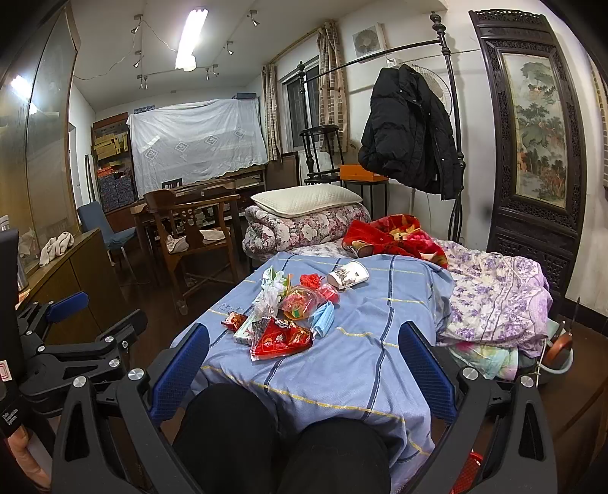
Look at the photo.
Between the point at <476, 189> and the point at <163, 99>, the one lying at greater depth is the point at <163, 99>.
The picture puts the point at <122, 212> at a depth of 8ft.
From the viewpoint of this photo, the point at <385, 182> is 5ft away.
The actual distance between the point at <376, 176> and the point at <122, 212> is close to 10ft.
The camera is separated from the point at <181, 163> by 9ft.
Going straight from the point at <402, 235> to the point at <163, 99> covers 12ft.
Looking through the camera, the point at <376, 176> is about 5ft away.
